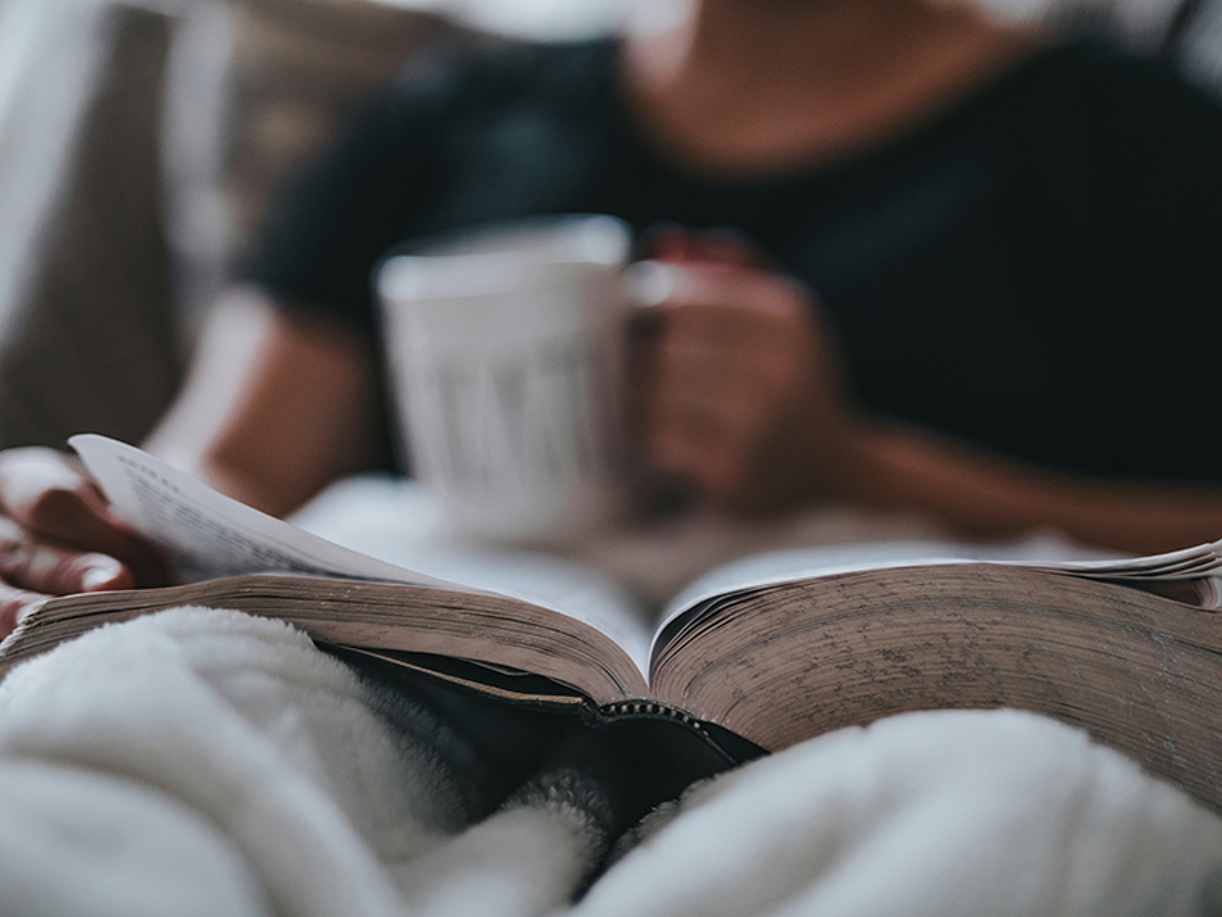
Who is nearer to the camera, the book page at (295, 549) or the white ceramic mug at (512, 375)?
the book page
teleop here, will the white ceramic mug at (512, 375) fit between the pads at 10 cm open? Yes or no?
yes
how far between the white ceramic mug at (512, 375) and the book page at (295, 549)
0.117 m
